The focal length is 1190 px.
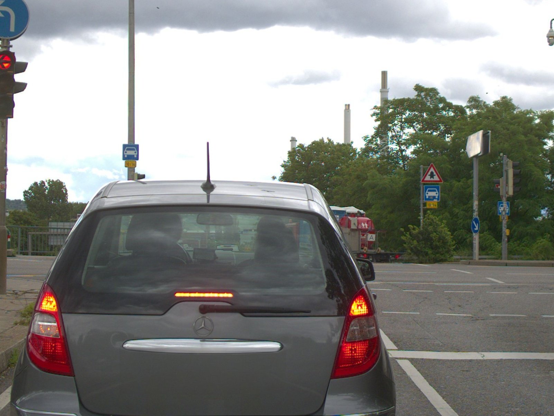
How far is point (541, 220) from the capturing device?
53.7 meters

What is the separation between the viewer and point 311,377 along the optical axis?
16.7ft

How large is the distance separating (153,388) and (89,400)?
28 centimetres

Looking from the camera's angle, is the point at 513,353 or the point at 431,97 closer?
the point at 513,353

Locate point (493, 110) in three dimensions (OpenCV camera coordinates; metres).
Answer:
(11.08, -4.92, 60.63)

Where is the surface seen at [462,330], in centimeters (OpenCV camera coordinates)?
(219, 143, 1399)

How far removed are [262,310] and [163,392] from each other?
1.84 feet

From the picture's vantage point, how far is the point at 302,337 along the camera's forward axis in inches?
200

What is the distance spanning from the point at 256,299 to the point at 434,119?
67320mm

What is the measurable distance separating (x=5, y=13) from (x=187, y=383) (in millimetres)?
11036

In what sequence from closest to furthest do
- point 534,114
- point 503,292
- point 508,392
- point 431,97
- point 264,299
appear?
point 264,299 < point 508,392 < point 503,292 < point 534,114 < point 431,97

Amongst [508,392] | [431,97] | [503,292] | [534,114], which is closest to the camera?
[508,392]

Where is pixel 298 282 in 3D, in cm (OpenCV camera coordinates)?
(10, 35, 559)

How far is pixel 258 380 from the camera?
5.04 meters

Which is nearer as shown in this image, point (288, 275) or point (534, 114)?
point (288, 275)

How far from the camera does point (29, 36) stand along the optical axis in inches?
604

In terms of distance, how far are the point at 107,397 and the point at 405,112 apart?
69389 millimetres

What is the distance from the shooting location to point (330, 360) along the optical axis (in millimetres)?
5097

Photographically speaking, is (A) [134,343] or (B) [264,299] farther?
(B) [264,299]

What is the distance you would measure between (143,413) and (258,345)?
0.57 m

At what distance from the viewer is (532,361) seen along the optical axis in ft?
36.3

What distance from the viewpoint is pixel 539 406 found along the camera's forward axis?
28.4 feet

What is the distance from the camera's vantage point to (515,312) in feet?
54.0
